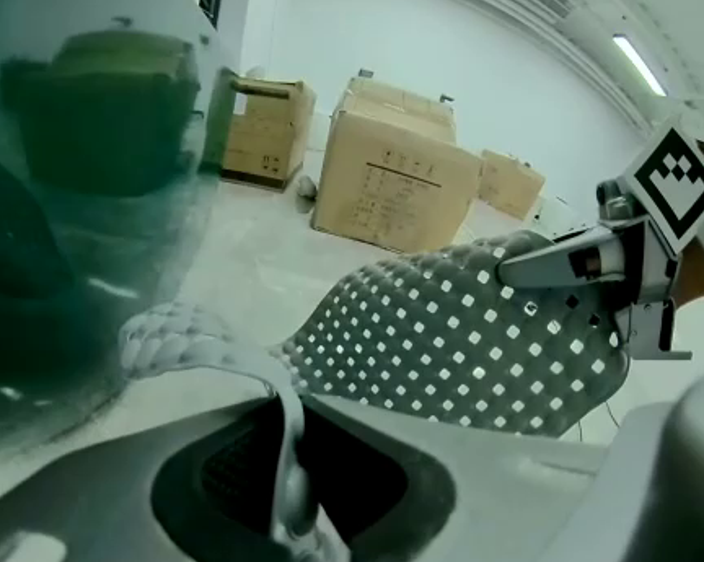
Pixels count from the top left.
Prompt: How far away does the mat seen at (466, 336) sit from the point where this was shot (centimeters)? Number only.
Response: 23

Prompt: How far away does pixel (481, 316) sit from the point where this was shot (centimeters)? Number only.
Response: 22

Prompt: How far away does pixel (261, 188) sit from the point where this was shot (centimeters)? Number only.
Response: 116

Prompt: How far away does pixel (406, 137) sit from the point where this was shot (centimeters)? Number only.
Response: 75

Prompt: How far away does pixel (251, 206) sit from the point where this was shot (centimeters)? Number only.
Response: 97

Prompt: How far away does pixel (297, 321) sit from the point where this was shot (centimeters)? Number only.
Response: 56

